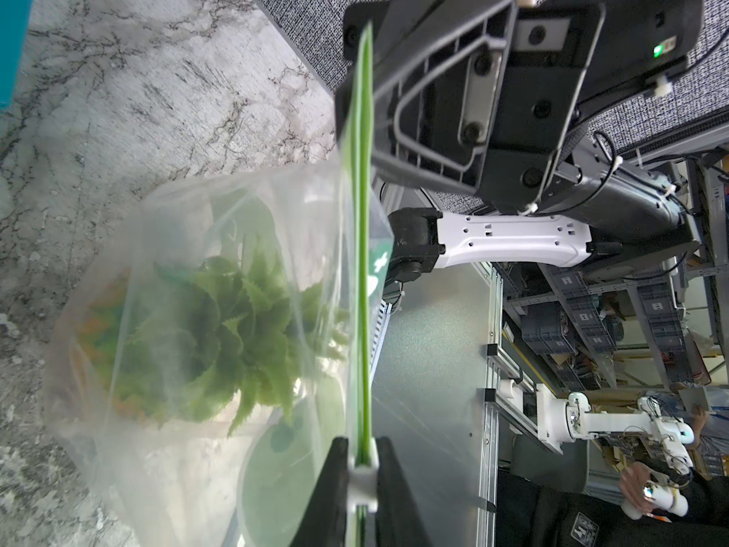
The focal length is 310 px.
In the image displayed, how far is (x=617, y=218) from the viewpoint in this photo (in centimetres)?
32.5

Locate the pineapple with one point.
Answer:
(218,341)

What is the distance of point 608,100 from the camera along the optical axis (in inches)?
7.00

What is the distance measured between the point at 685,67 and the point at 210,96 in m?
0.42

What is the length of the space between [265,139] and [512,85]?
37.4cm

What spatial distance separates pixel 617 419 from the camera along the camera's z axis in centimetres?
84.7

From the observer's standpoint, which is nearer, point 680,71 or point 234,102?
point 680,71

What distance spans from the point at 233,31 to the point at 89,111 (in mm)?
230

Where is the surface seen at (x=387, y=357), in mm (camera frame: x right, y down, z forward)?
(39, 132, 514)

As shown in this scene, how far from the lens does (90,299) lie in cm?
25.2

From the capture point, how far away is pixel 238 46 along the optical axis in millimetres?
418

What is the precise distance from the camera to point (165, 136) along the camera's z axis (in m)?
0.33

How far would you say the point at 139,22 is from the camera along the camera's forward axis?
330mm

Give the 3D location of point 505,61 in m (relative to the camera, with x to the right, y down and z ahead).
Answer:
(0.051, -0.071, 0.113)

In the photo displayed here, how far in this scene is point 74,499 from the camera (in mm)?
224

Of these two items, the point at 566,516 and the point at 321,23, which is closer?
the point at 321,23

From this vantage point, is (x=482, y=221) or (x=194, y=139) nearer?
(x=194, y=139)

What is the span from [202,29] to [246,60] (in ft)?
0.19
